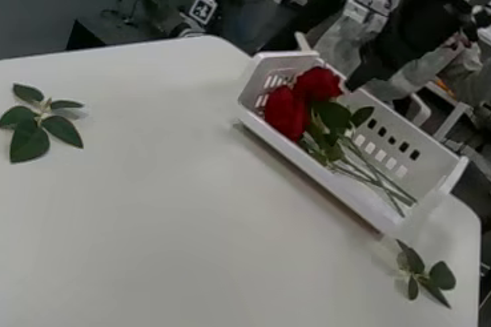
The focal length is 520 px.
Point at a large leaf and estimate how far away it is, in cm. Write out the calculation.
Location: (60, 128)
Opposite edges: (46, 118), (82, 142)
Size in pixels = sqrt((82 - 46)**2 + (142 - 118)**2) = 43 px
Physical size ~ 5.0 cm
Depth = focal length * physical size / size in pixels = 520 * 5.0 / 43 = 60.5 cm
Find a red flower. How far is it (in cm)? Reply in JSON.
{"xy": [284, 110], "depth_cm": 85.3}
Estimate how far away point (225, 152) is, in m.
0.788
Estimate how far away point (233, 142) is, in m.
0.825
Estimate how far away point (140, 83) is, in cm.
83.7
